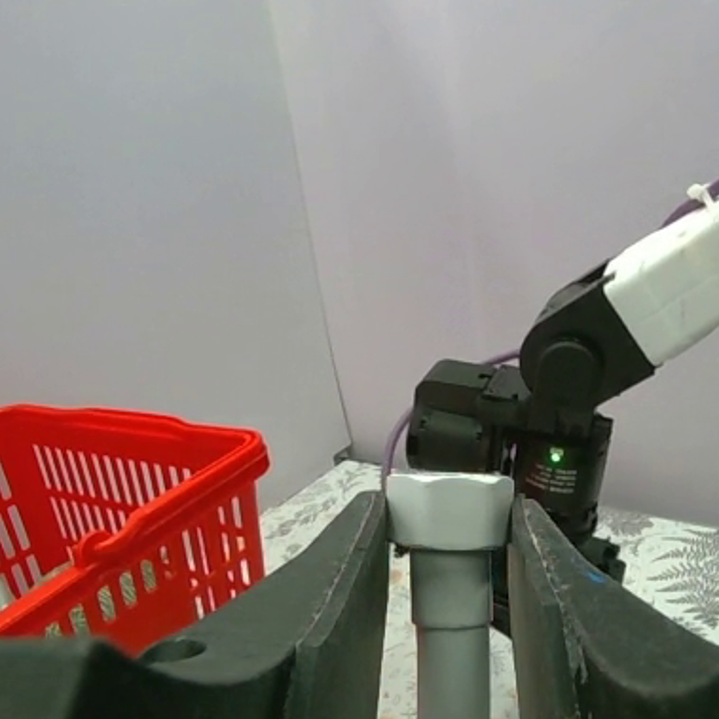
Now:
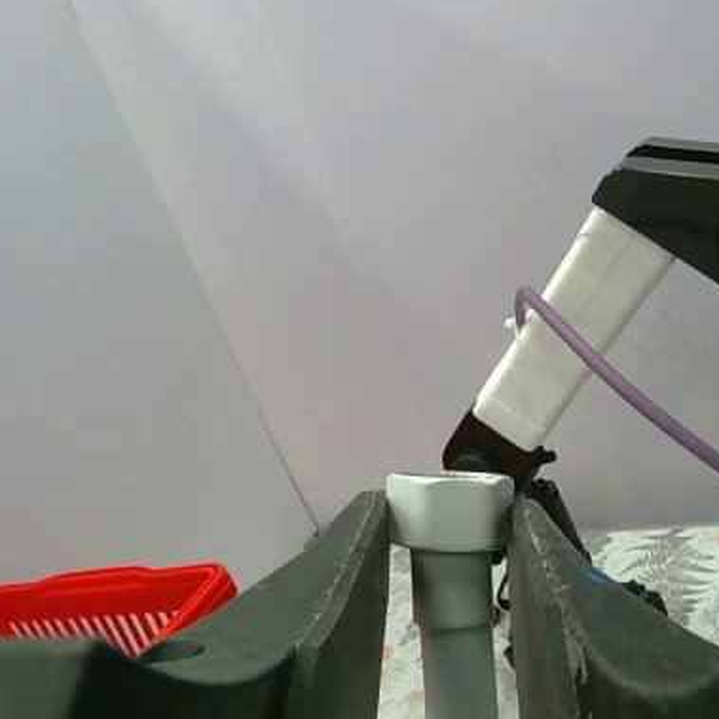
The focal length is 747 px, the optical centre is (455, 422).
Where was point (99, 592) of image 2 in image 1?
[129, 434]
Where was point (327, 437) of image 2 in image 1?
[385, 350]
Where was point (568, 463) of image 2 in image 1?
[626, 436]
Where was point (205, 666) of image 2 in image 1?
on the gripper
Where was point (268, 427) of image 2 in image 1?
[328, 327]
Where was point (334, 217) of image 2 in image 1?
[452, 121]
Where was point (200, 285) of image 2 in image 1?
[296, 164]
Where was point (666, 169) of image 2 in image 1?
moved
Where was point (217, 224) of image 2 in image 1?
[329, 103]
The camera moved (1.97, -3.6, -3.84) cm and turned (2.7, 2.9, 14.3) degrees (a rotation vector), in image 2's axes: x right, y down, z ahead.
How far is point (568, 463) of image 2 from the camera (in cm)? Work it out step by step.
In image 1: (626, 436)
Lens distortion: small
Without the rotation = (626, 436) rotated by (-2.7, -2.9, -14.3) degrees = (590, 433)
Shift in y = 433 - 463 = -30 px
Pixels from centre = 433 - 422 = 11 px
Depth = (focal length × move down - pixels from centre × move ahead) / shift = (747 × (-3.6) - 11 × (-3.84)) / (-30) = (-2689.2 - (-42.24)) / (-30) = -2646.96 / (-30) = 88.2 cm
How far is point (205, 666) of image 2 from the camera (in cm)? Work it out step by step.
In image 1: it moves with the camera, so can't triangulate
Depth by eye ≈ 6.7 cm
